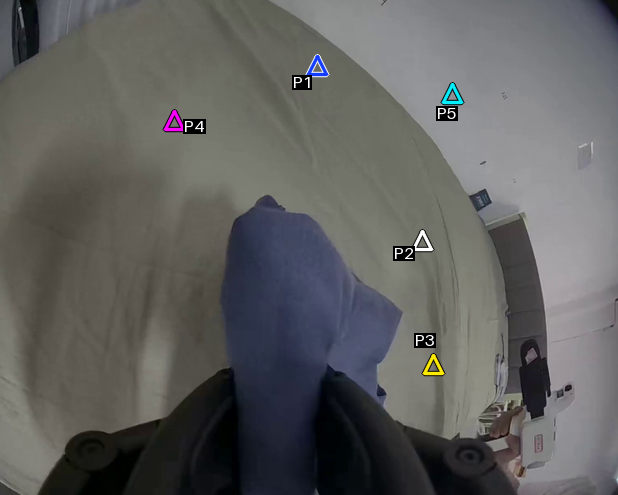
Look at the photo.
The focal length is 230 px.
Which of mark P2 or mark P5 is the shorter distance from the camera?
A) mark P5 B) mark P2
B)
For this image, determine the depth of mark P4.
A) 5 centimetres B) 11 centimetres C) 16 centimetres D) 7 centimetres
C)
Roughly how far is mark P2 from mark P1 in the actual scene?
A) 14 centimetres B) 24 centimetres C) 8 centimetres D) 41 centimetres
D)
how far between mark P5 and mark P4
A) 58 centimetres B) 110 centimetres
B)
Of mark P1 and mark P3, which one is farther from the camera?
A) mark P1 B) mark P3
A)
